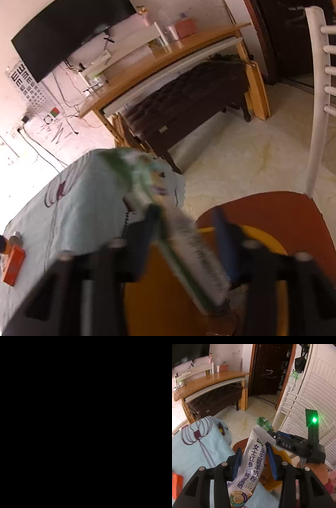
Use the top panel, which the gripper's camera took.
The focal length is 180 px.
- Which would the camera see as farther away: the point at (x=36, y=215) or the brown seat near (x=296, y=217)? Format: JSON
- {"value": "brown seat near (x=296, y=217)"}
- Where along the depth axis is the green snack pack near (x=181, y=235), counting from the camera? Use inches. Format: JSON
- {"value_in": 4.1}
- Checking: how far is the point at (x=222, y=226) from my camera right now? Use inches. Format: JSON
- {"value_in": 3.6}
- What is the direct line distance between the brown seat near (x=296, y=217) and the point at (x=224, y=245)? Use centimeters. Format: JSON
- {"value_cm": 39.4}
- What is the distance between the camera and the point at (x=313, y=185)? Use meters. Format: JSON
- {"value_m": 0.328}
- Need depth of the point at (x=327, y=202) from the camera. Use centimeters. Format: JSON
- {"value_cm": 59.9}
